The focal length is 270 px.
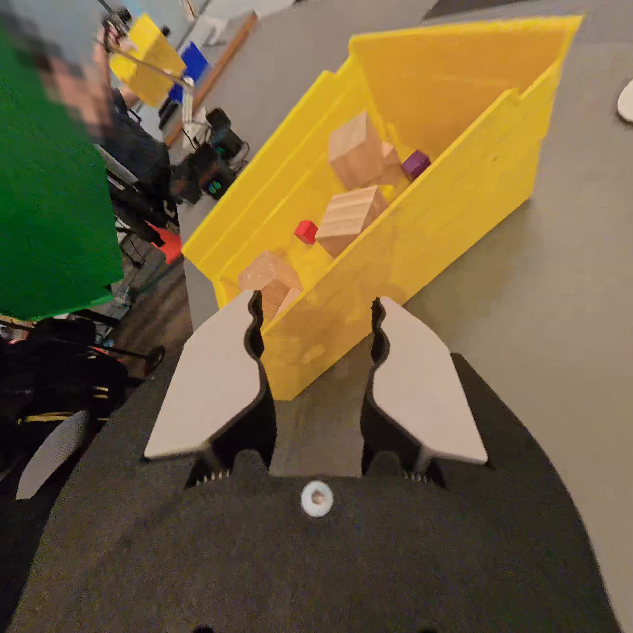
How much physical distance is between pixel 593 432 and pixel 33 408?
1.76 meters

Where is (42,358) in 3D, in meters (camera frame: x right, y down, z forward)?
(-1.254, 0.192, 1.213)

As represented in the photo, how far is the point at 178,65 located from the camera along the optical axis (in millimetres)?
808

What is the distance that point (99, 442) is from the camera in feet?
0.20

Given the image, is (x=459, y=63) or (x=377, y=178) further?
(x=377, y=178)

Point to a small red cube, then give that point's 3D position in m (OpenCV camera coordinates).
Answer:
[306, 231], at (-0.012, -0.101, 0.316)

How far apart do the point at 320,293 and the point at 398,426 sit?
0.11m

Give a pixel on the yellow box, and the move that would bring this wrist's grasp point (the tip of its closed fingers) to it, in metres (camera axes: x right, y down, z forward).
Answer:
(445,222), offset (0.084, -0.051, 0.030)

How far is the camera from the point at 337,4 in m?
0.66

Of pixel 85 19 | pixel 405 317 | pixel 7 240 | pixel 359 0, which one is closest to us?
pixel 405 317

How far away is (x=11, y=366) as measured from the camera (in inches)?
44.71

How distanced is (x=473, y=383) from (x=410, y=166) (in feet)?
0.82

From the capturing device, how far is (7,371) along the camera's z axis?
1114 millimetres

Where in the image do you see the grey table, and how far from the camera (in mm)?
(565,308), 164 mm

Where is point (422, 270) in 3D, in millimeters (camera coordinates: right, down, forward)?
(80, -34, 200)

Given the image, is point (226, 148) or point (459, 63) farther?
point (226, 148)

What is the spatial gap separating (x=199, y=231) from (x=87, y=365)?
147.0cm

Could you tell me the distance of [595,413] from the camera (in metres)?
0.14

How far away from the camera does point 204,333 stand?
9.6cm

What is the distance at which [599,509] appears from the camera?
0.416 feet

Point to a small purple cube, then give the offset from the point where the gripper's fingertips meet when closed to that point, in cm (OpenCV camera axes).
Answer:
[415, 164], offset (9.4, -13.5, 11.0)
